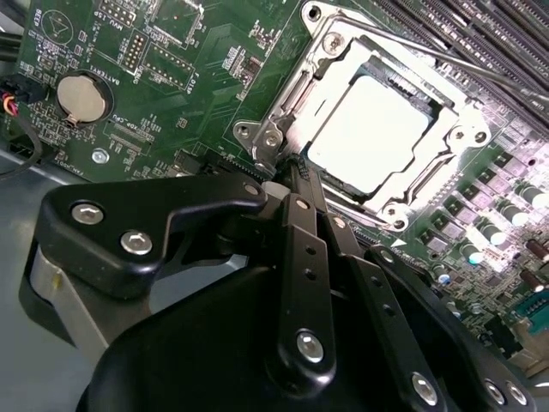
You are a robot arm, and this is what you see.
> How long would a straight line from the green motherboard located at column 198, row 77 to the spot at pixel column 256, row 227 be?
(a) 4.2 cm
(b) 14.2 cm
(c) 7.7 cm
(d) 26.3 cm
c
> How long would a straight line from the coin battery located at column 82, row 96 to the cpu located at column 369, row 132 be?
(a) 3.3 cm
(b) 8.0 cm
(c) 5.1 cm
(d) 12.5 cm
d
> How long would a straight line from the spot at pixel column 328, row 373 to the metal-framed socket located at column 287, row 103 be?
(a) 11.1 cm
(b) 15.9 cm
a
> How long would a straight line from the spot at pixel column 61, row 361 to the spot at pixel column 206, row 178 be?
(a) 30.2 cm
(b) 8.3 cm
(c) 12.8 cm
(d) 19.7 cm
d
